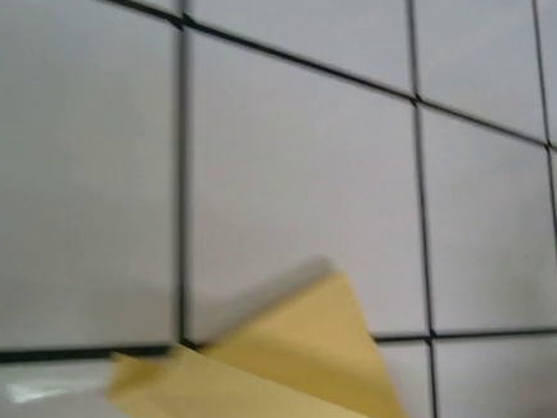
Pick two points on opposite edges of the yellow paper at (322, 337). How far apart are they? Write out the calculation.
Physical size ≈ 4.2 cm
Endpoints: (302, 392), (346, 276)
Apparent size = √((346 - 302)² + (392 - 276)²) = 124 px
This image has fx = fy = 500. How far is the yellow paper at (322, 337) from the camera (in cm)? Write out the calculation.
Depth = focal length × physical size / apparent size = 500 × 4.2 / 124 = 16.9 cm
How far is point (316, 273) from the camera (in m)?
0.172
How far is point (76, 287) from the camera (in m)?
0.128
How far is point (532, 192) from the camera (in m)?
0.257
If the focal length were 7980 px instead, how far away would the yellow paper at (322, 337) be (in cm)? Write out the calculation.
Depth = focal length × physical size / apparent size = 7980 × 4.2 / 124 = 270.3 cm
